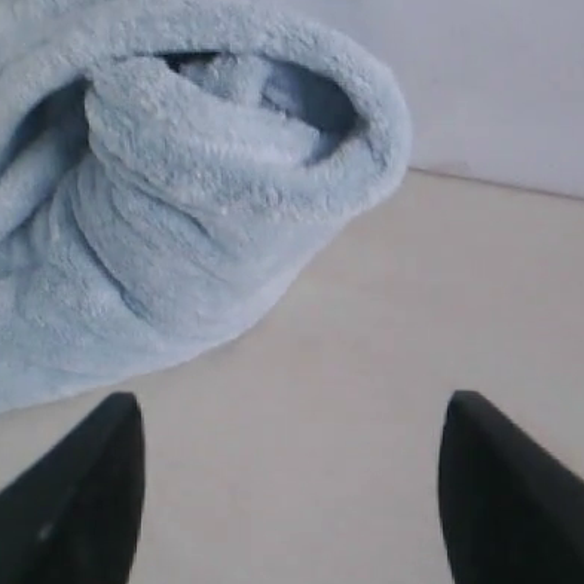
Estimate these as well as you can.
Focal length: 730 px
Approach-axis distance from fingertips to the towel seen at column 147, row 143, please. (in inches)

Approx. 5.0 in.

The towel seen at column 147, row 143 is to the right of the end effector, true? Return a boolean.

false

